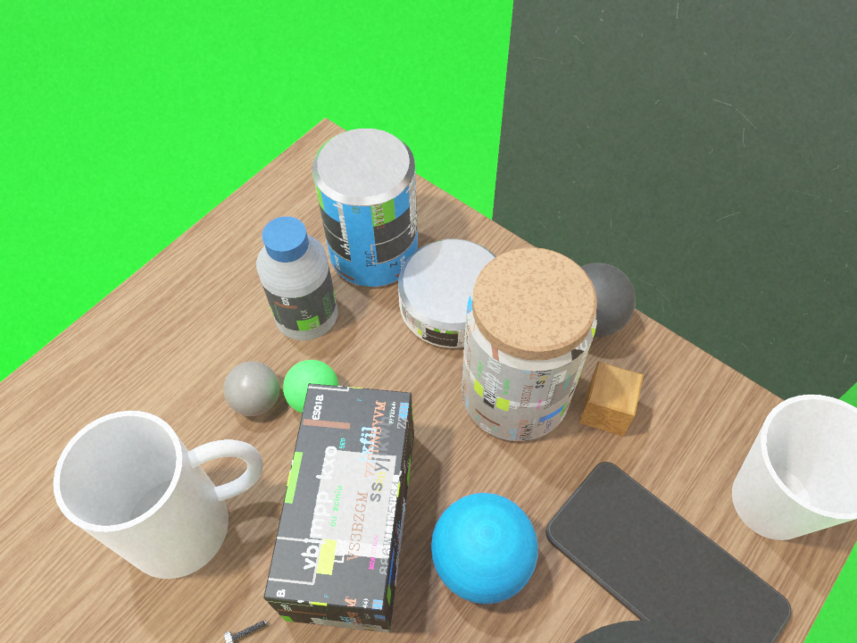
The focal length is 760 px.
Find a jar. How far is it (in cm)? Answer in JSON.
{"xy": [526, 342], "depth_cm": 43.5}
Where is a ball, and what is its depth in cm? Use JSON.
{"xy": [485, 548], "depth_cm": 44.4}
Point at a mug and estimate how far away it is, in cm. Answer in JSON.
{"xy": [136, 479], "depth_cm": 50.5}
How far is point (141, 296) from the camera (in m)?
0.616
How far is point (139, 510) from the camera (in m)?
0.520
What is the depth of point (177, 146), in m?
1.653
